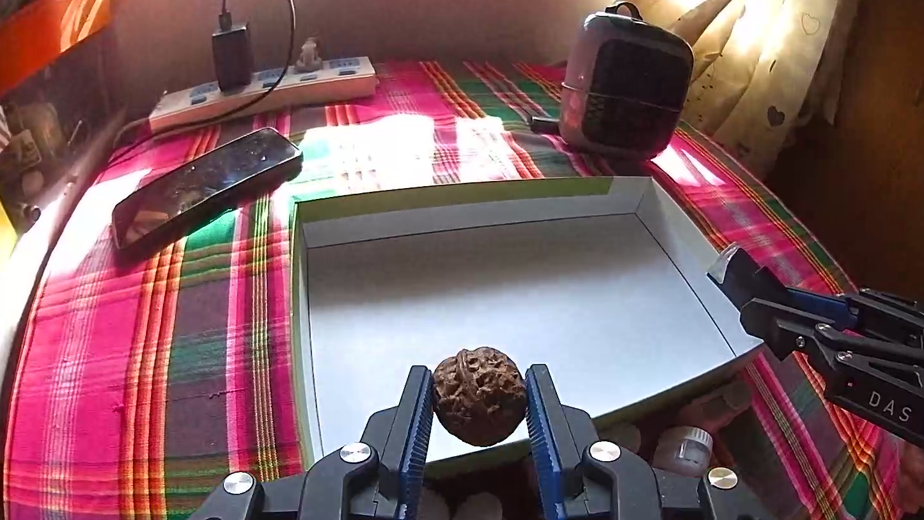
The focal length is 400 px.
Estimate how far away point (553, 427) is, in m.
0.084
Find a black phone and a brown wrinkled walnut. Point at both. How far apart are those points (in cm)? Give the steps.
Black phone: at (254, 164), depth ~ 25.4 cm
Brown wrinkled walnut: at (478, 386), depth ~ 10.9 cm
Offset in the image plane ~ 20.3 cm
Depth offset = 25.4 - 10.9 = 14.5 cm
Total distance = sqrt(offset in the image plane**2 + depth offset**2) = sqrt(20.3**2 + 14.5**2) = 24.9 cm
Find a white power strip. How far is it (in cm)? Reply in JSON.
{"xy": [343, 80], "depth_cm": 35.0}
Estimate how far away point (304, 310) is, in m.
0.177
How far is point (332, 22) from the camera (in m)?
0.429
